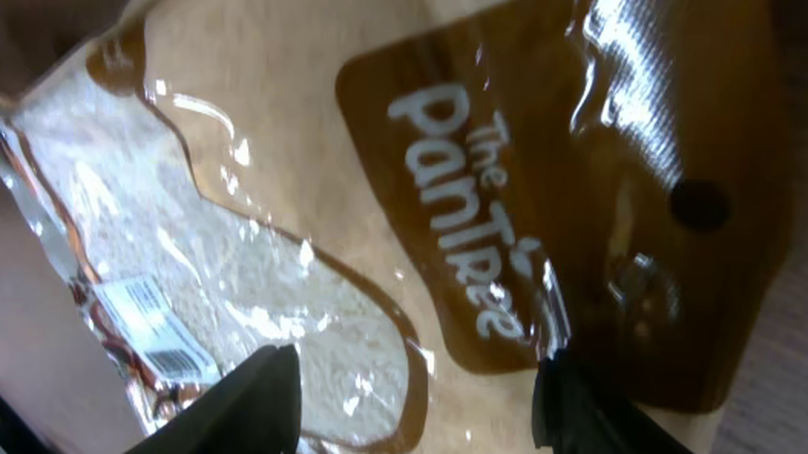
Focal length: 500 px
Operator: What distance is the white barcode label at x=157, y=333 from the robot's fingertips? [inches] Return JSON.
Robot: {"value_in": 4.6}
